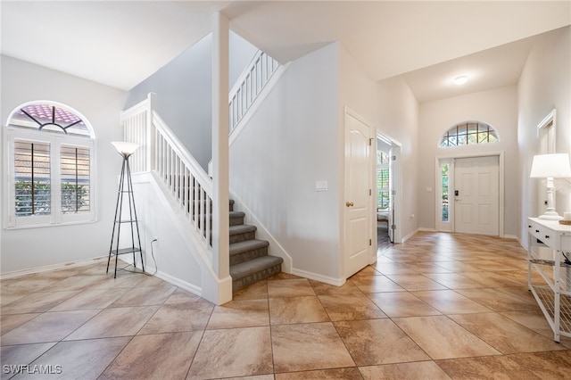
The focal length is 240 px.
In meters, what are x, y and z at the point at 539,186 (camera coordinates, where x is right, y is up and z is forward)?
(3.98, 0.05, 3.69)

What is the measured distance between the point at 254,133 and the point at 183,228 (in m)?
1.67

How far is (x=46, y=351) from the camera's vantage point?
5.29 ft

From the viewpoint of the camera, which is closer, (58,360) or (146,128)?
(58,360)

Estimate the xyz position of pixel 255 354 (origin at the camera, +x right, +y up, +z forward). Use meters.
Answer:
(-0.20, -1.11, 1.58)

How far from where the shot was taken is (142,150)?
3.40 meters

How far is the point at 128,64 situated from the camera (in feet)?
10.4

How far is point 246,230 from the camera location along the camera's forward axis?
129 inches

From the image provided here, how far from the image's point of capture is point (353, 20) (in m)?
2.34

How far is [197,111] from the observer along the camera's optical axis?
4.91 meters

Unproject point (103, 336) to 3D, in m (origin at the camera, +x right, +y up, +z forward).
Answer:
(-1.37, -1.10, 1.77)

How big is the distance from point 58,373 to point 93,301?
3.45 feet

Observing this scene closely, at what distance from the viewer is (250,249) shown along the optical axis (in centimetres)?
300

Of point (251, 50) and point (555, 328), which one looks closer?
point (555, 328)

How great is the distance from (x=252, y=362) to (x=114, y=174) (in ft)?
12.2

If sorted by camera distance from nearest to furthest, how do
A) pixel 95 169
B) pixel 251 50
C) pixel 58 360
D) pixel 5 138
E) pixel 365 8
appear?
1. pixel 58 360
2. pixel 365 8
3. pixel 5 138
4. pixel 95 169
5. pixel 251 50

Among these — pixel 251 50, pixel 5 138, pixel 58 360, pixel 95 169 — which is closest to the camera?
pixel 58 360

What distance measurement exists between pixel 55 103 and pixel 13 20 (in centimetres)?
118

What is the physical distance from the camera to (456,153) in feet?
19.6

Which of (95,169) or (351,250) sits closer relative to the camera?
(351,250)

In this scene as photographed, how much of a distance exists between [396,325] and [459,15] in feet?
9.54

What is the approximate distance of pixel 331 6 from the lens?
7.11 feet

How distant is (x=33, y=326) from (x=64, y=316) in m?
0.19
